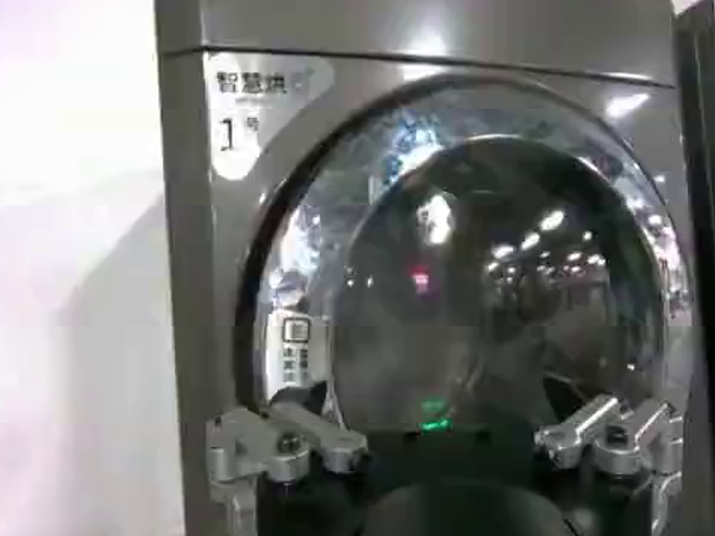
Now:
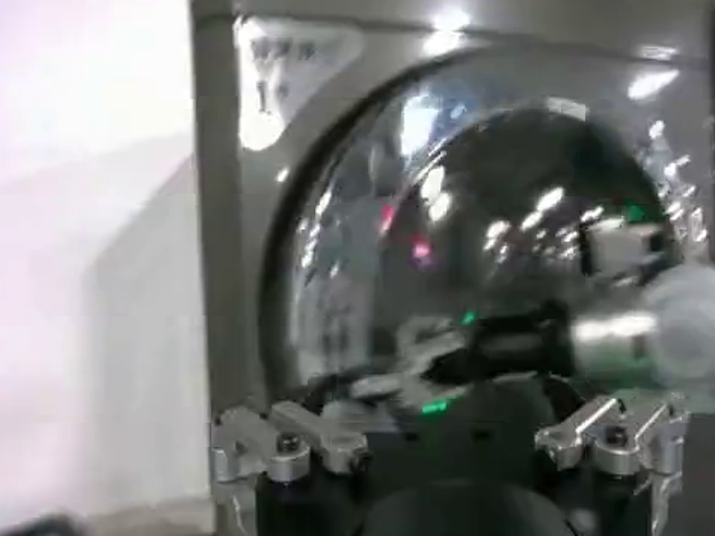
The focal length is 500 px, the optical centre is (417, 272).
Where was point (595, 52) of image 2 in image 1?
[565, 76]
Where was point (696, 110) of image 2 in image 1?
[667, 131]
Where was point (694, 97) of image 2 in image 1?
[665, 118]
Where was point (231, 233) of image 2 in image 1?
[204, 266]
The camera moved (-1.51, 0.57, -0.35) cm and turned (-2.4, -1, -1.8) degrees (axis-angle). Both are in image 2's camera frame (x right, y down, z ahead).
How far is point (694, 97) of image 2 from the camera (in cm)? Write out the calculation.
Match in image 1: (665, 118)
Lens distortion: small
Corrected for the turn = (665, 118) rotated by (2.4, 1, 1.8) degrees = (685, 101)
Parallax in x = 685 − 694 = -9 px, too small to triangulate
Depth by eye ≈ 64.4 cm
